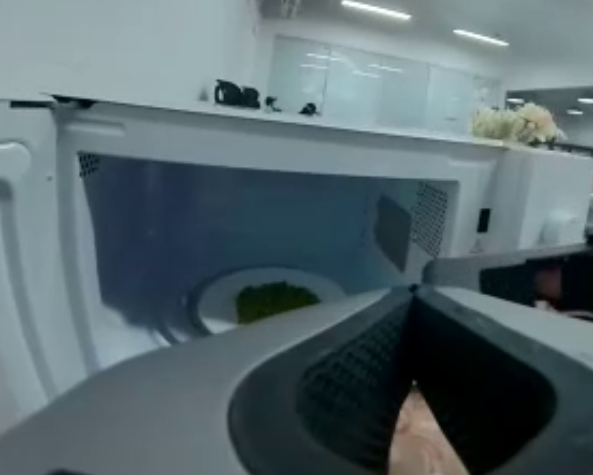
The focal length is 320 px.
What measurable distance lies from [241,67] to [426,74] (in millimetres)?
3267

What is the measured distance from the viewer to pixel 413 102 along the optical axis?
16.091 ft

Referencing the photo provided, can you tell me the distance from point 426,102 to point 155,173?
18.042 ft

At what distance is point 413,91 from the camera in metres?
4.84

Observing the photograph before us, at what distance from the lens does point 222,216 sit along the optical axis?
0.47 metres

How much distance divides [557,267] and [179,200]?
0.44 metres

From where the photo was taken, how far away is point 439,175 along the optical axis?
233mm

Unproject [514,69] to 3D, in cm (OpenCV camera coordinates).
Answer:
(400.7, -301.8, 454.8)

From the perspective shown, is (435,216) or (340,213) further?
(340,213)

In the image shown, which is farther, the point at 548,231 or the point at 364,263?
the point at 364,263

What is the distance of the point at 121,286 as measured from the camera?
1.136ft

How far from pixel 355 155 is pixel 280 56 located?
17.538ft

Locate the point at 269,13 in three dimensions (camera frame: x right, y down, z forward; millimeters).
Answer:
(-632, -3413, 4437)

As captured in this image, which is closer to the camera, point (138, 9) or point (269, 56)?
point (138, 9)

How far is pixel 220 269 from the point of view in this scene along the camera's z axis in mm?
469

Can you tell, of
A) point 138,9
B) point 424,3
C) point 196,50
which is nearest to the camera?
point 138,9

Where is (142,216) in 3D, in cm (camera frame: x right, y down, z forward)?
(-19.2, -1.9, 42.0)

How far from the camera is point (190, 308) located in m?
0.38

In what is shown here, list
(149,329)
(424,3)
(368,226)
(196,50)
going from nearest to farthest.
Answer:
(149,329) < (368,226) < (196,50) < (424,3)

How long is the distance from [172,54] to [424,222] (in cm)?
141.2

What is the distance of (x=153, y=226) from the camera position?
0.45m

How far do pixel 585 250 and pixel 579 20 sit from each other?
20.631ft

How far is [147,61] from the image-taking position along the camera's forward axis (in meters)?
1.05
